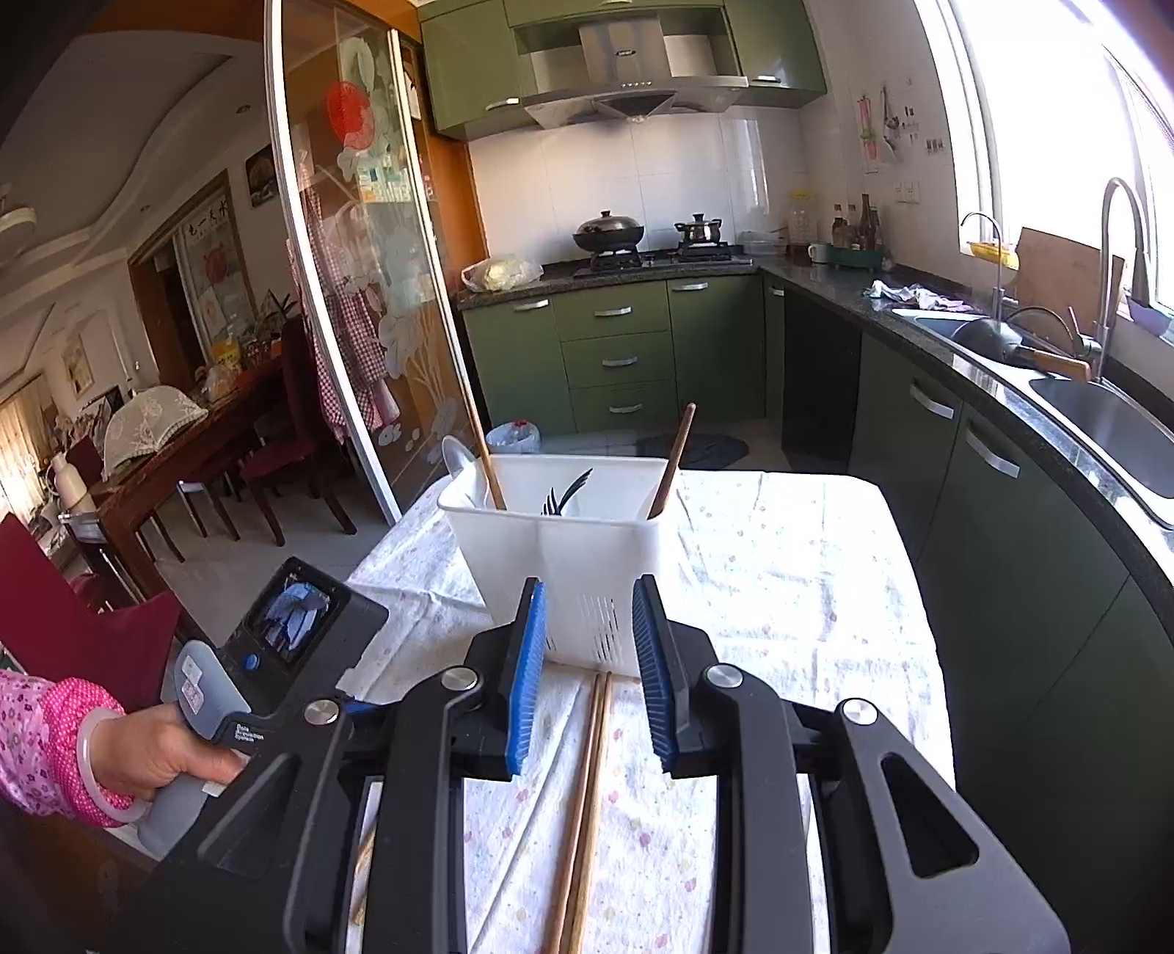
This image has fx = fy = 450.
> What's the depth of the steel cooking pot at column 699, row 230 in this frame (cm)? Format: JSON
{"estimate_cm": 174.3}
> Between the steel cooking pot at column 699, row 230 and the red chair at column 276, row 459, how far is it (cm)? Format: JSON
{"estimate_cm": 214.0}
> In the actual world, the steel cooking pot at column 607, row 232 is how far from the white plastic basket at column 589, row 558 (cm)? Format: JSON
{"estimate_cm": 184.1}
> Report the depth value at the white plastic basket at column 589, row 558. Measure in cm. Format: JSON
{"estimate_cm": 25.3}
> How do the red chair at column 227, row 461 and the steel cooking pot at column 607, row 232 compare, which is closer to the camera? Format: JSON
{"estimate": "steel cooking pot"}
